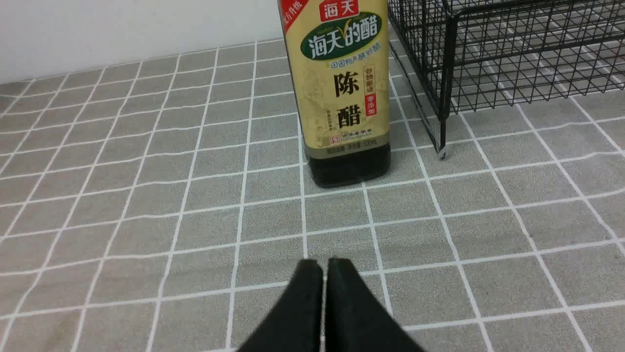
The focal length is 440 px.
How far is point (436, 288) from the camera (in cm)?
27.2
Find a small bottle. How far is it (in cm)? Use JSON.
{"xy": [335, 30], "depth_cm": 25.9}
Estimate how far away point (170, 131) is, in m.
0.444
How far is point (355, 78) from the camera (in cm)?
28.1
